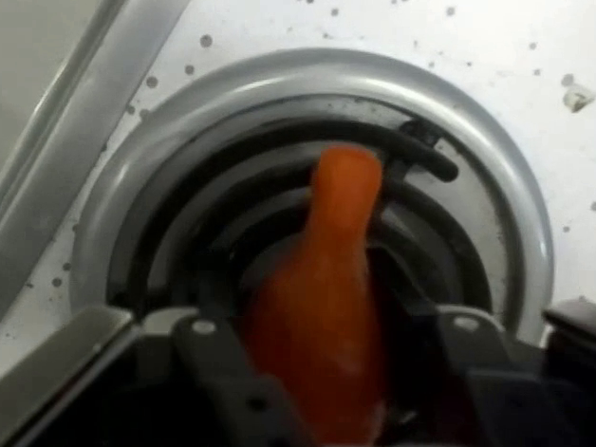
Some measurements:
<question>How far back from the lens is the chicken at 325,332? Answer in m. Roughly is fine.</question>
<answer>0.16 m</answer>
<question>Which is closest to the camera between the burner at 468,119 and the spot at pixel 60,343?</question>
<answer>the spot at pixel 60,343</answer>
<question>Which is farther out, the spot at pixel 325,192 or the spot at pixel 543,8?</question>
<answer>the spot at pixel 543,8</answer>
